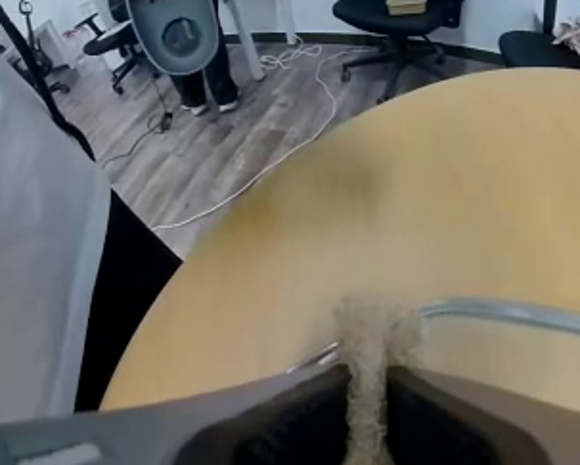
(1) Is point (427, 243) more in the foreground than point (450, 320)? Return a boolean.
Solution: false
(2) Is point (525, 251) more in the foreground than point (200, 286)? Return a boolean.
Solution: true
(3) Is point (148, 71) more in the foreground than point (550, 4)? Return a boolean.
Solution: false
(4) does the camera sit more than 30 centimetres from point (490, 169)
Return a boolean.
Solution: false
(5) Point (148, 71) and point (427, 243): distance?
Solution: roughly 293.1 centimetres
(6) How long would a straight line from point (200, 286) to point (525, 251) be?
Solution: roughly 21.6 centimetres
